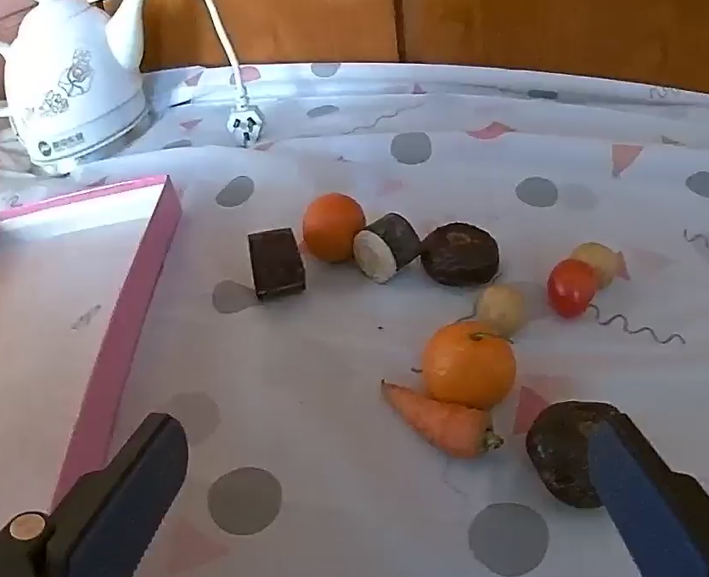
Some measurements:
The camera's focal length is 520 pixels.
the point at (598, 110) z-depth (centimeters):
41.4
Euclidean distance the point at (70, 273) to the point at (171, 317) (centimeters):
10.5
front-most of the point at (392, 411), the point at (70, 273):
point at (392, 411)
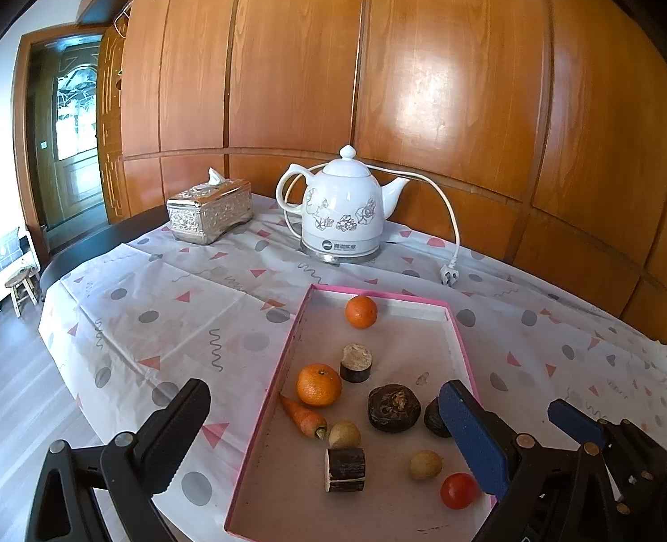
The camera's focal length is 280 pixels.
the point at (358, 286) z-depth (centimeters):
39.3
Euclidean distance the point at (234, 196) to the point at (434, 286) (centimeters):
43.2
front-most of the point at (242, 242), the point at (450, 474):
point at (450, 474)
